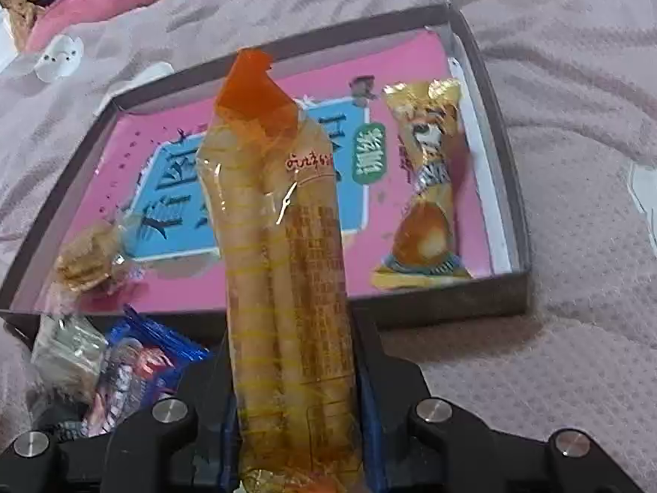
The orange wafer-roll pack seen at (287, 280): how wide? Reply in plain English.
2.5 centimeters
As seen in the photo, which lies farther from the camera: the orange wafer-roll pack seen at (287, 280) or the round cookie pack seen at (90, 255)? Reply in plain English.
The round cookie pack is the farther one.
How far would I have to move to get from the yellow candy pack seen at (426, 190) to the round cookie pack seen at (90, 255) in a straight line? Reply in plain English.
roughly 18.6 centimeters
